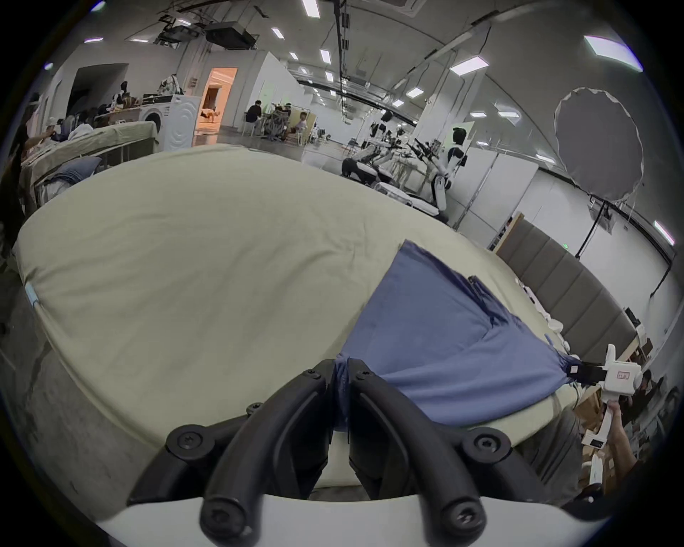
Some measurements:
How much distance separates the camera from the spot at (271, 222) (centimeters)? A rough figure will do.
About 34 centimeters.
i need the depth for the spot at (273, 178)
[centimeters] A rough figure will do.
Its depth is about 57 centimeters.
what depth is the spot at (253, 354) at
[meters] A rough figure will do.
Maybe 0.16 meters.
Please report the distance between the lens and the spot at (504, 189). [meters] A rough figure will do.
Roughly 2.26 meters from the viewpoint.
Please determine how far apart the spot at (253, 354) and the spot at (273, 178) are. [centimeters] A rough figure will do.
Estimated: 57 centimeters.
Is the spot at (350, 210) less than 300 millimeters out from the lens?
no
